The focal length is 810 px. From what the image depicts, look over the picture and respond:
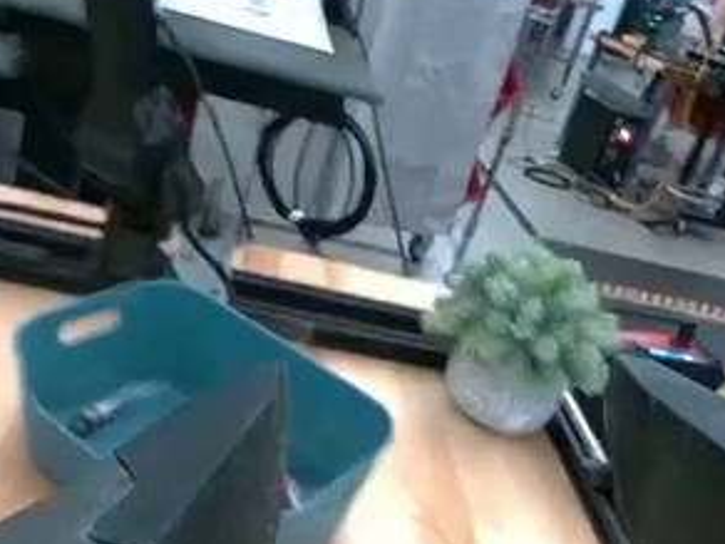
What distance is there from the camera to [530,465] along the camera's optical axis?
24.36 inches

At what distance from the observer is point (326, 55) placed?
1070 mm

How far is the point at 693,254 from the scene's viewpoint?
4.022 m

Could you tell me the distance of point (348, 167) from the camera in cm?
147.3

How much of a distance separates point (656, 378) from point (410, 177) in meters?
2.324

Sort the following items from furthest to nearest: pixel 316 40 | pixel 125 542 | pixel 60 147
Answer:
pixel 316 40, pixel 60 147, pixel 125 542

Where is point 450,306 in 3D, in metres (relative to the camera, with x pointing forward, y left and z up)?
(0.636, -0.070, -0.027)

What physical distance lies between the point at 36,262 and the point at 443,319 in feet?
1.069

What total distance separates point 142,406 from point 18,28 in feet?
2.193

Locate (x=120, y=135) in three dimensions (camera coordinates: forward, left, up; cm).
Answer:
(58.7, 17.8, 10.1)

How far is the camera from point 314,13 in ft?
4.019

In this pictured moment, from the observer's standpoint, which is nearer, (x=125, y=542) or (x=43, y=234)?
(x=125, y=542)

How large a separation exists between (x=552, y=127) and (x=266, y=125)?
12.881ft

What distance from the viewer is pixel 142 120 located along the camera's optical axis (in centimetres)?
58.2

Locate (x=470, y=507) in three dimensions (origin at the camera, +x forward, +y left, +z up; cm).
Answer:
(55.7, -7.5, -16.3)

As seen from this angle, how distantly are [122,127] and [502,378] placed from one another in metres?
0.338

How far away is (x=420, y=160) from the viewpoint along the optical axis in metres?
2.375

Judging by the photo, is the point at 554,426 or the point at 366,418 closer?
the point at 366,418

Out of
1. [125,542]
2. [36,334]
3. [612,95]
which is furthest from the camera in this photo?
[612,95]

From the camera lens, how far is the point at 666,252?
3.943 m

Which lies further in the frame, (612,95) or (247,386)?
(612,95)

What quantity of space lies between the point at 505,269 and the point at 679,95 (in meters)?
4.488

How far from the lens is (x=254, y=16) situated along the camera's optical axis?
1.107m
